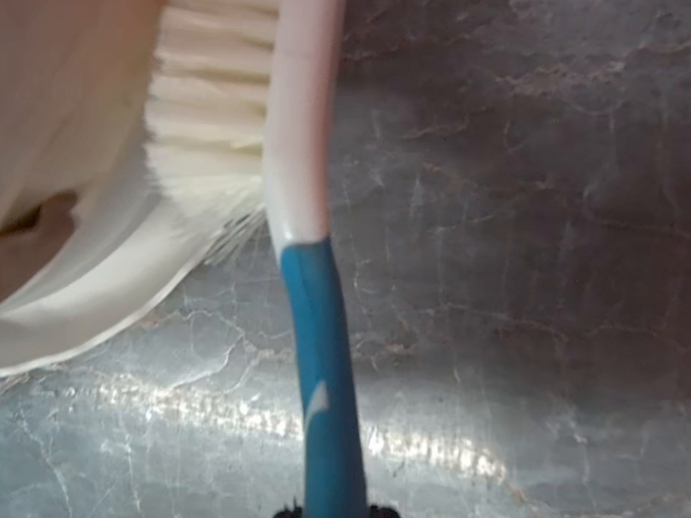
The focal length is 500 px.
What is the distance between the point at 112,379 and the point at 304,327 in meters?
0.124

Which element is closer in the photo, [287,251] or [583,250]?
[287,251]

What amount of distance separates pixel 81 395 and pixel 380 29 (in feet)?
0.503

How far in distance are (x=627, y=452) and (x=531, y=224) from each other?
0.073 m

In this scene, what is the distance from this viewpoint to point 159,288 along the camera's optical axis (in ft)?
0.540

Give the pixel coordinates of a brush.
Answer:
(309, 45)

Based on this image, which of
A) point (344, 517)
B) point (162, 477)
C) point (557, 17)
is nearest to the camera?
point (344, 517)

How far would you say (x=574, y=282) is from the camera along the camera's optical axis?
0.516ft

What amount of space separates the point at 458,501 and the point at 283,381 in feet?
0.222

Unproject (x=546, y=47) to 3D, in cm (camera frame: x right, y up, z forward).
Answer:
(6.0, 5.9, 15.2)

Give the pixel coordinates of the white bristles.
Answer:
[219, 45]

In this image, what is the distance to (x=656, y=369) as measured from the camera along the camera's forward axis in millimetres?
157

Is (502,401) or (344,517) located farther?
(502,401)

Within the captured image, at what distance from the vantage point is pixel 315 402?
7.6 cm

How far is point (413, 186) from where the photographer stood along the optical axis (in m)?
0.159

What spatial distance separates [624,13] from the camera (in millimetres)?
149

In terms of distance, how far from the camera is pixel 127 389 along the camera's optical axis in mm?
174

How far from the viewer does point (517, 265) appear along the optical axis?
0.519 feet

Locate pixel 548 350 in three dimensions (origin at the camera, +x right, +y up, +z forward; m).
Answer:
(0.063, -0.027, 0.160)
